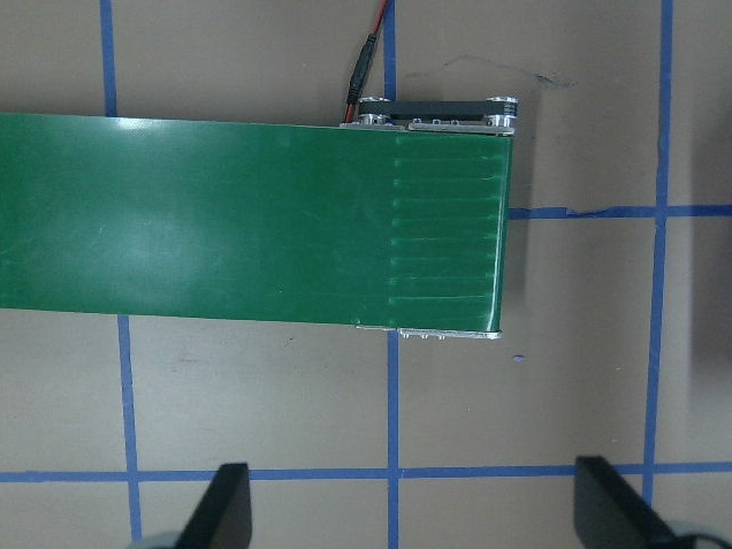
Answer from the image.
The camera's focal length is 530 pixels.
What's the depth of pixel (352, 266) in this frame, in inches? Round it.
16 in.
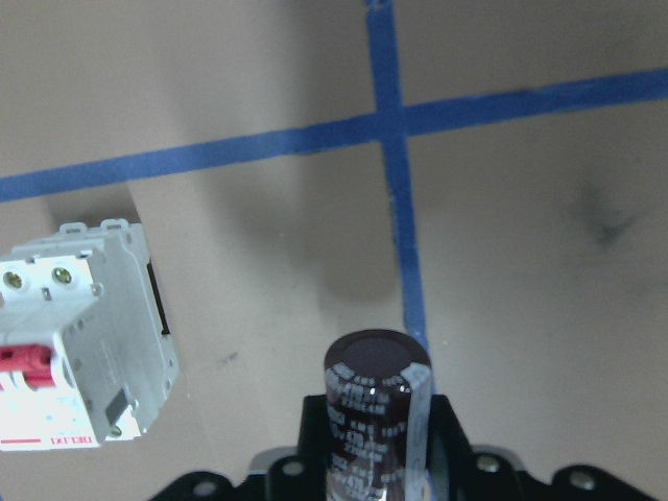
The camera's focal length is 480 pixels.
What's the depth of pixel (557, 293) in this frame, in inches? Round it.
8 in.
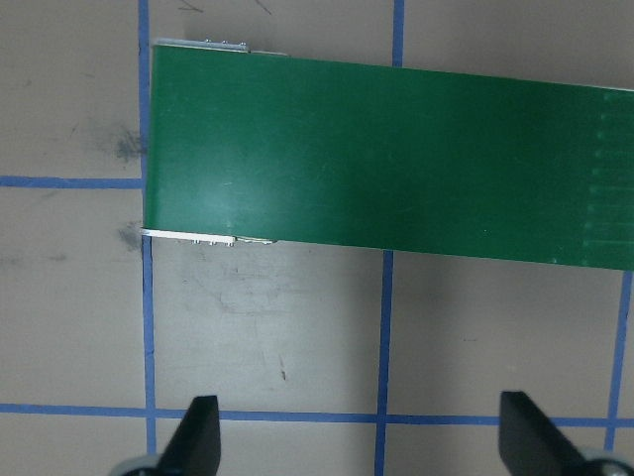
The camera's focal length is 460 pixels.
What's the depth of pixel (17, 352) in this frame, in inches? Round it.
19 in.
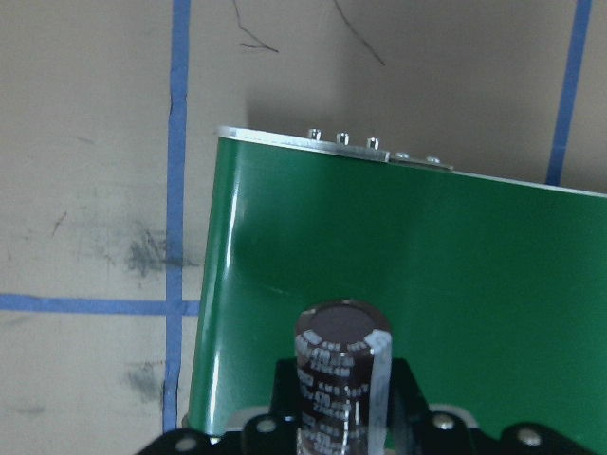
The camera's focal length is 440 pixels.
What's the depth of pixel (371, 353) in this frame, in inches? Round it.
5 in.
